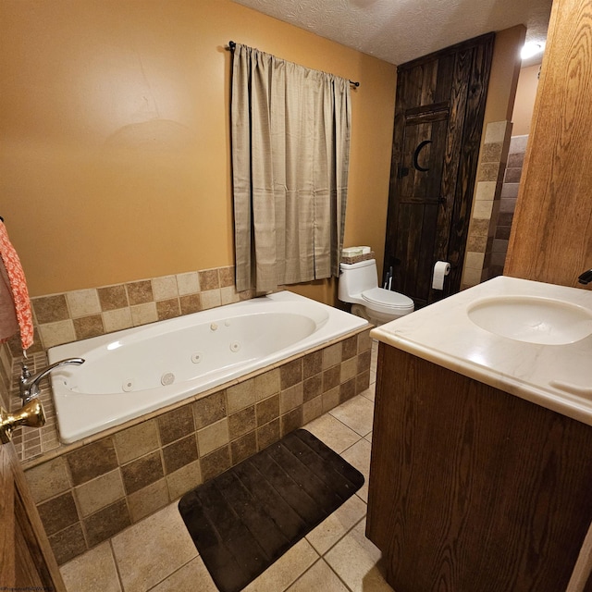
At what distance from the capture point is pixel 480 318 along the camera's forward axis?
3.72ft

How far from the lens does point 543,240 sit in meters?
1.40

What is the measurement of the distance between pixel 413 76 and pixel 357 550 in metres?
3.37

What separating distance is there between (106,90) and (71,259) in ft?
2.92

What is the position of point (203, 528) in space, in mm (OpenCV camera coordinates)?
(-380, 959, 1324)

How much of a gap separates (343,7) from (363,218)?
1519 mm

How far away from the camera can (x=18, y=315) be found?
98 cm

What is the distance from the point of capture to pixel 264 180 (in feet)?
7.15

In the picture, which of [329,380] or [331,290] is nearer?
[329,380]

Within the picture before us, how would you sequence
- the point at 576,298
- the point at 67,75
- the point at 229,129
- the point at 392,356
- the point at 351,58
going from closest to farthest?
1. the point at 392,356
2. the point at 576,298
3. the point at 67,75
4. the point at 229,129
5. the point at 351,58

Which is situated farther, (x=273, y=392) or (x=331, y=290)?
(x=331, y=290)

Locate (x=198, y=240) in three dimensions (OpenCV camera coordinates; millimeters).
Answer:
(-642, -362, 2111)

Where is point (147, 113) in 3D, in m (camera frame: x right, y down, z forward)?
(-0.82, -1.01, 1.77)

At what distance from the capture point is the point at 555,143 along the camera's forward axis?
1.33 m

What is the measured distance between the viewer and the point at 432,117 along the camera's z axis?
8.95 feet

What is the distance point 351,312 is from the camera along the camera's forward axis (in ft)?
10.1

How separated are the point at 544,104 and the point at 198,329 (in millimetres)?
2103

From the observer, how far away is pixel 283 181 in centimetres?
227

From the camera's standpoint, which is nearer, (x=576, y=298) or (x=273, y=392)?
(x=576, y=298)

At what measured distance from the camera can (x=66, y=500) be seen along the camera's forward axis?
1.15 metres

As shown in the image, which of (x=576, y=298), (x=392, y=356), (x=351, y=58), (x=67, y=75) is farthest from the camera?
(x=351, y=58)

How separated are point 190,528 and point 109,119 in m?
1.99

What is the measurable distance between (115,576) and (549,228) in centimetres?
220
